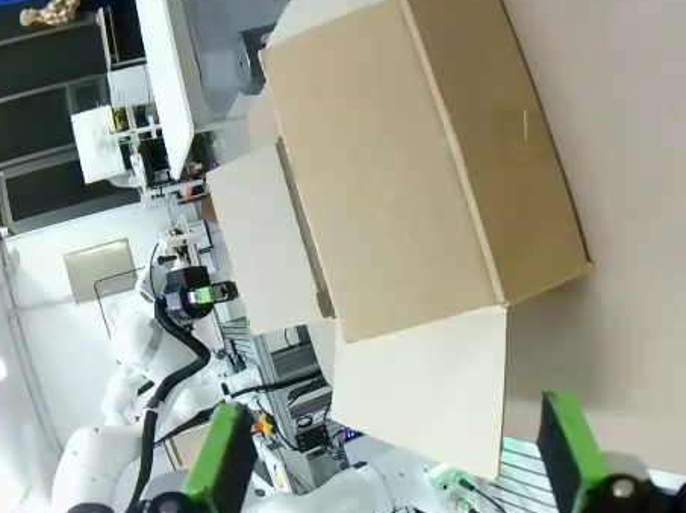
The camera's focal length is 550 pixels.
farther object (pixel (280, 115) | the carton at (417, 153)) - pixel (280, 115)
